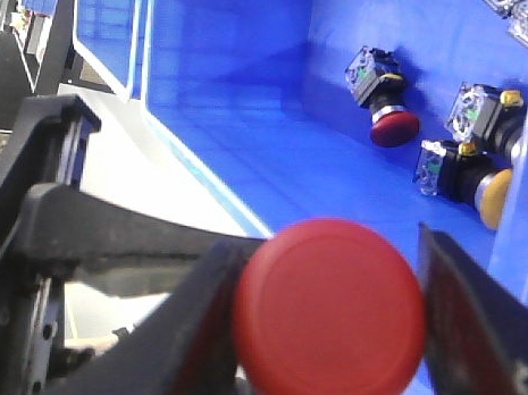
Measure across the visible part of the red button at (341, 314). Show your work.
Physical size ≈ 3.3 cm
Edge pixels: (234, 314), (424, 314)
Apparent size = 424 − 234 = 190 px
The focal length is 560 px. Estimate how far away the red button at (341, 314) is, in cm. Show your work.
Distance = focal length × physical size / apparent size = 560 × 3.3 / 190 = 9.7 cm
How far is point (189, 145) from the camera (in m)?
0.421
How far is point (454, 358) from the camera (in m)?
0.091
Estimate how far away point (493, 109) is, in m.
0.333
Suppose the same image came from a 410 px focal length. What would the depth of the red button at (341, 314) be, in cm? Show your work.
Distance = focal length × physical size / apparent size = 410 × 3.3 / 190 = 7.1 cm
